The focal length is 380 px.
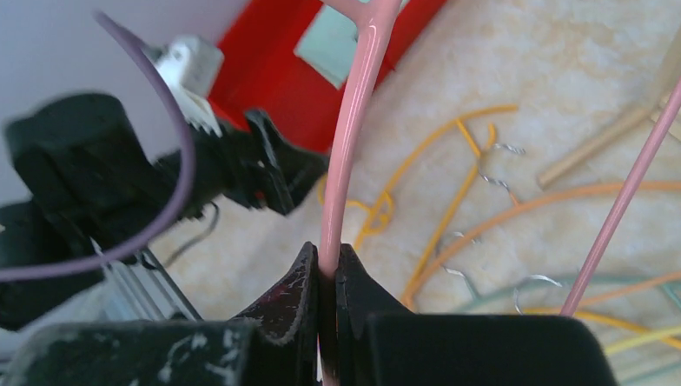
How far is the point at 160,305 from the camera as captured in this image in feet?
2.051

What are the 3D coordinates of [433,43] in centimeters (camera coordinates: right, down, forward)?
(13.6, -22.0, 55.0)

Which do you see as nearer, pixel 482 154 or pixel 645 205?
pixel 645 205

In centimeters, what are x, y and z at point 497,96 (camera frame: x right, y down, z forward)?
(20.3, -12.5, 48.3)

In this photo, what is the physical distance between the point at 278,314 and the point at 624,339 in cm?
41.3

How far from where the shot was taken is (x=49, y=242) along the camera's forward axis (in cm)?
26.2

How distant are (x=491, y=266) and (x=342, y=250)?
13.67 inches

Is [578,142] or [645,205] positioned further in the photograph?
[578,142]

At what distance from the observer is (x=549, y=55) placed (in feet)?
1.541

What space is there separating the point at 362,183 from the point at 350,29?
25.8 cm

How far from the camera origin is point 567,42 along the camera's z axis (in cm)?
46.5

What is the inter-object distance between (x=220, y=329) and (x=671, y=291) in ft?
1.509

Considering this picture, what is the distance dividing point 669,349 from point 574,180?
17.9 cm

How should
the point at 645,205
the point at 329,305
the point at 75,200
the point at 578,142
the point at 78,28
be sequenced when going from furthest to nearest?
the point at 78,28
the point at 578,142
the point at 645,205
the point at 75,200
the point at 329,305

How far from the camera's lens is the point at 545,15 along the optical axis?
0.488 meters

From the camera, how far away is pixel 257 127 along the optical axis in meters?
0.300

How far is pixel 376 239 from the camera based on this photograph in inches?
19.51

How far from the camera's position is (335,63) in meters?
0.593

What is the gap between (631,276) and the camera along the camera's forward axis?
36.5 cm

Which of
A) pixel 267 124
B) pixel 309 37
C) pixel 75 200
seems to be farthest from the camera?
pixel 309 37

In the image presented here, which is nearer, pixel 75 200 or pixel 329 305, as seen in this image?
pixel 329 305

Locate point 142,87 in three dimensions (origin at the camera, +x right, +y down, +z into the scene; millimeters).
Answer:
(-323, -173, 613)

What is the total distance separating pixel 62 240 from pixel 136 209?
2.06 inches
